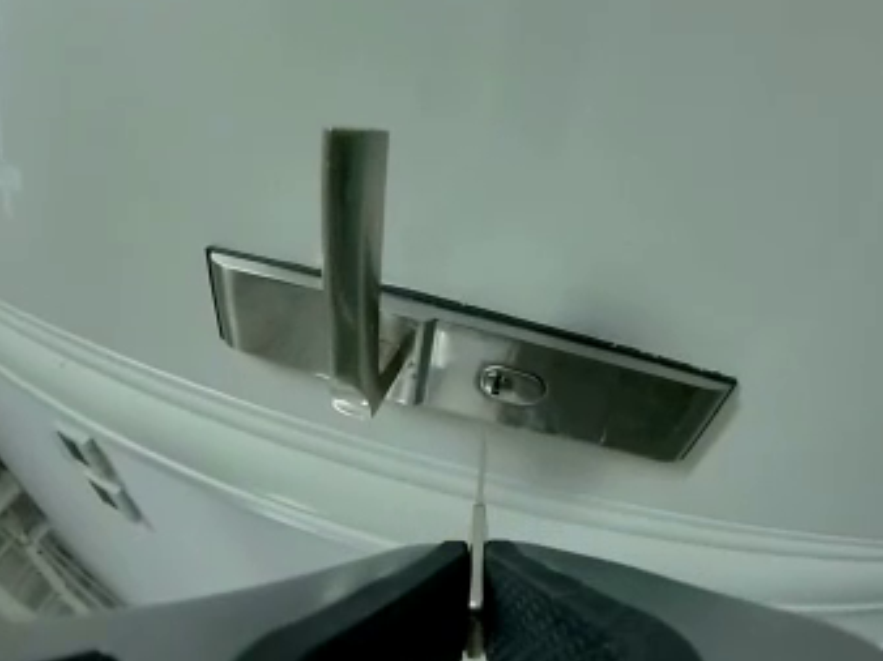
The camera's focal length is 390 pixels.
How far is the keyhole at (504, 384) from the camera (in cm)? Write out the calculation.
Physical size ~ 3.8 cm
Endpoints: (476, 377), (544, 394)
Size in pixels = sqrt((544 - 476)**2 + (394 - 377)**2) = 70 px
Depth = focal length * physical size / size in pixels = 390 * 3.8 / 70 = 21.2 cm
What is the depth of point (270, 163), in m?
0.18
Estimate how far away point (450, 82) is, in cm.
14.7
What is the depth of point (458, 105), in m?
0.15
